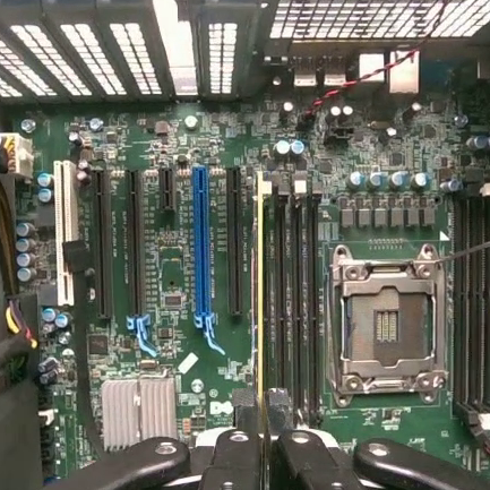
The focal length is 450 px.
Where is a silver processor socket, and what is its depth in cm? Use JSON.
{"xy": [385, 324], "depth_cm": 28.5}
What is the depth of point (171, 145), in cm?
28.0
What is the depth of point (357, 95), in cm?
27.7
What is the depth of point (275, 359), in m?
0.28
